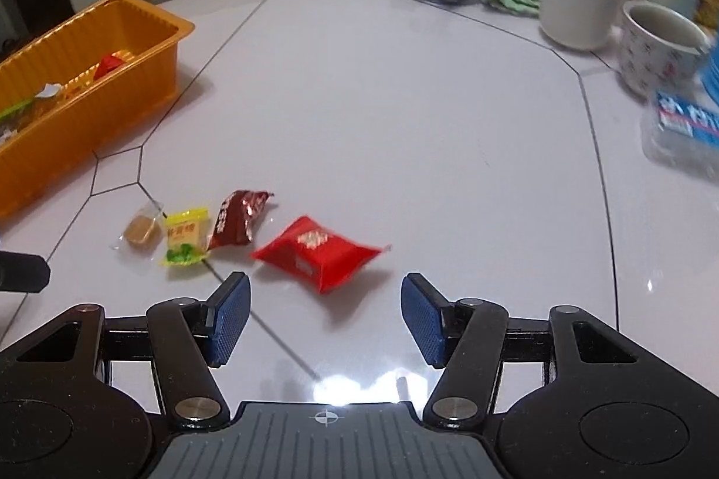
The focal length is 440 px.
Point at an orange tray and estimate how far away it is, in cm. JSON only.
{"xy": [34, 147], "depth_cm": 30.7}
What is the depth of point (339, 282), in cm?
21.6
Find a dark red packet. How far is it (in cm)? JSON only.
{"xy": [239, 220], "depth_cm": 26.9}
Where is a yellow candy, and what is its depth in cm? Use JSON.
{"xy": [186, 238], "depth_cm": 26.6}
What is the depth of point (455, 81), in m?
0.37
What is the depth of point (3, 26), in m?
2.39
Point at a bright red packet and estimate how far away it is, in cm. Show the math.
Pixel: (318, 252)
Edges: (305, 283), (327, 229)
Size in pixels = sqrt((327 - 305)^2 + (283 - 229)^2) = 58 px
Real size ≈ 3.2 cm
Depth = focal length * real size / size in pixels = 440 * 3.2 / 58 = 24.3 cm
